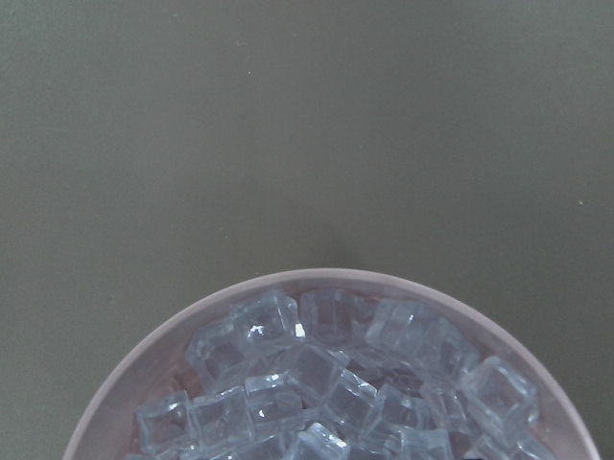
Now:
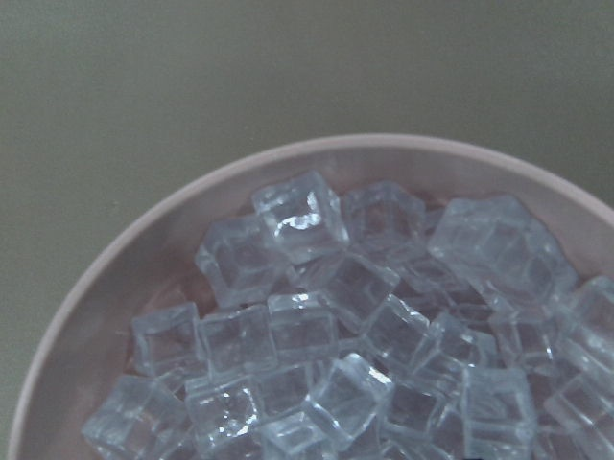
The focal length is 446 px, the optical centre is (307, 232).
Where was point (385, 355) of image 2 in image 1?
[342, 422]
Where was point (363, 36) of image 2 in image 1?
[315, 151]
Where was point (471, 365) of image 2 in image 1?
[410, 428]
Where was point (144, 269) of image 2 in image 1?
[145, 370]
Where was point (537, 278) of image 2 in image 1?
[448, 359]
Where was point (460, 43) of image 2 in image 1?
[393, 153]
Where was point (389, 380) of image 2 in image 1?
[345, 444]
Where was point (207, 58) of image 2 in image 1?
[187, 173]
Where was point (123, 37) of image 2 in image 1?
[116, 158]
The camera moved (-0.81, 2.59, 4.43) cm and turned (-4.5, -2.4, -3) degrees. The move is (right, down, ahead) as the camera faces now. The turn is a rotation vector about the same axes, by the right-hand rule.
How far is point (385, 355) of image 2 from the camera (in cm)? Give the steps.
Match in image 1: (342, 422)
Lens distortion: small
Without the rotation = (342, 422) rotated by (4.5, 2.4, 3) degrees = (351, 384)
Shift in x = 351 - 385 = -34 px
Pixels from centre = 351 - 307 = 44 px
Depth = (focal length · move right - pixels from centre · move ahead) / shift = (446 · (-0.81) - 44 · 4.43) / (-34) = (-361.26 - 194.92) / (-34) = -556.18 / (-34) = 16.4 cm
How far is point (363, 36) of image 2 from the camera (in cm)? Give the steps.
Match in image 1: (315, 151)
Lens distortion: small
Without the rotation = (315, 151) rotated by (4.5, 2.4, 3) degrees = (339, 115)
Shift in y = 115 - 36 = 79 px
Pixels from centre = 115 - 232 = -117 px
Depth = (focal length · move down - pixels from centre · move ahead) / shift = (446 · 2.59 - (-117) · 4.43) / 79 = (1155.14 - (-518.31)) / 79 = 1673.45 / 79 = 21.2 cm
